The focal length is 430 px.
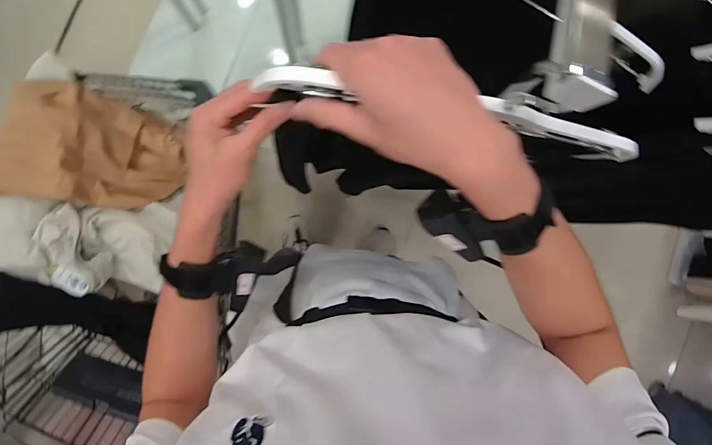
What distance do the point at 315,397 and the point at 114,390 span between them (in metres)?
0.75

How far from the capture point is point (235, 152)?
1.108 ft

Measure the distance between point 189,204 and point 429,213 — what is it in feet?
0.67

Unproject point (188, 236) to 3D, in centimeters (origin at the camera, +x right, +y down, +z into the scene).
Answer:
(-14.8, 1.4, 35.7)

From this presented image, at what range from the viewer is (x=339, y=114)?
0.951 ft

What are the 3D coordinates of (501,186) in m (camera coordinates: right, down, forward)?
(0.095, -0.023, 0.268)

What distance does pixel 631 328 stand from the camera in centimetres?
228.7

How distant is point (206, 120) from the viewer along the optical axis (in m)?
0.33

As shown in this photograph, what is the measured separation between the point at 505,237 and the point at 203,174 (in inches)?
9.74

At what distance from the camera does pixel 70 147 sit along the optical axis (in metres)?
0.58

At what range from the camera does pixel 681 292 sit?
1451 millimetres

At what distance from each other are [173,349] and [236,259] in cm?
11.1

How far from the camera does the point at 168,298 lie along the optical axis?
374 millimetres

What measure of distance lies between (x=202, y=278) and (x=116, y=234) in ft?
1.29

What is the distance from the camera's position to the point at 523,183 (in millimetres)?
270

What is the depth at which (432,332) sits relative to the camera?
1.233 ft

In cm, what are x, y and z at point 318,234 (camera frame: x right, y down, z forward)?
(-13.0, 4.2, 147.4)
